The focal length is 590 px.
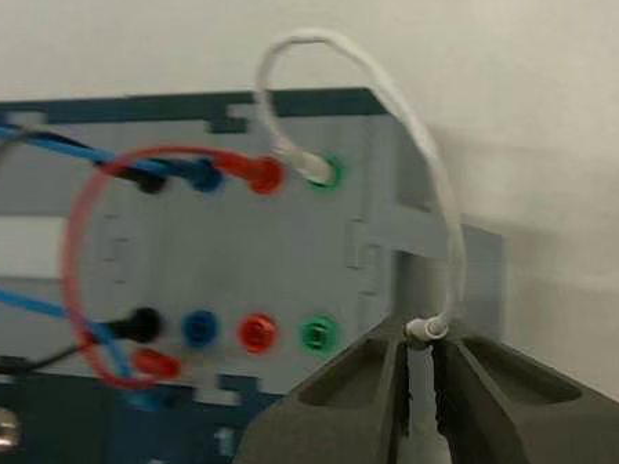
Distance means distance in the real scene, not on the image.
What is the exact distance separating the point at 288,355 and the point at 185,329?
0.132 feet

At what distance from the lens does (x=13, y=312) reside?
9.98 inches

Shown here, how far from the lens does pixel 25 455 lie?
0.248 metres

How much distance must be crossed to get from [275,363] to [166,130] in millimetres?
98

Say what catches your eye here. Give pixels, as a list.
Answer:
- white wire [434, 166]

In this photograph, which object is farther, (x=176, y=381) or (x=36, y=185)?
(x=36, y=185)

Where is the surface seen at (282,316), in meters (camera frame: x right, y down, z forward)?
(-0.009, 0.030, 0.213)

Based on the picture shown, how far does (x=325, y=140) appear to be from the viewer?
0.211 metres

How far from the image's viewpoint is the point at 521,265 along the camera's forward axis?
266 millimetres

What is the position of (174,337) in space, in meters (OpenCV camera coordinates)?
(-0.049, 0.039, 0.227)

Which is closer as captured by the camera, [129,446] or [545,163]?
[129,446]

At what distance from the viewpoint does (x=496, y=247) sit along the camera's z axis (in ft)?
0.620

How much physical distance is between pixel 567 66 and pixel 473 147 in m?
0.058

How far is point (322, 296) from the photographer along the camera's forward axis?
208 millimetres

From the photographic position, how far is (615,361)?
9.81 inches

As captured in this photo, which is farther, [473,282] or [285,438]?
[473,282]

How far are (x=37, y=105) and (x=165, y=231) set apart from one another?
80 millimetres

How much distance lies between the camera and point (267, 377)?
214 millimetres
